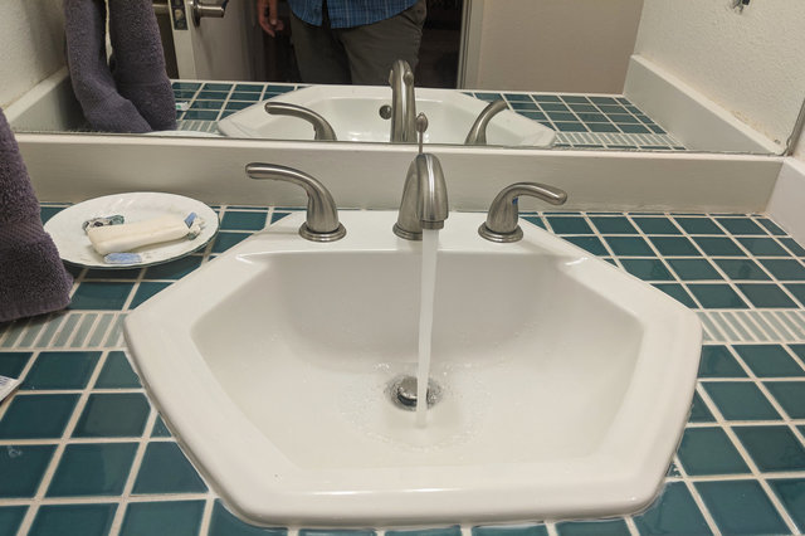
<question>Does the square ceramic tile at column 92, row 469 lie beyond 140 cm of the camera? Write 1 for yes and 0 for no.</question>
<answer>0</answer>
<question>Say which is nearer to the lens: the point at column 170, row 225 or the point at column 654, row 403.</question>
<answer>the point at column 654, row 403</answer>
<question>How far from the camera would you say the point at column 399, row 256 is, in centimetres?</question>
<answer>around 89.9 cm</answer>
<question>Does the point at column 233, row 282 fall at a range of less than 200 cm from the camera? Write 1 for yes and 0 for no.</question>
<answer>1</answer>
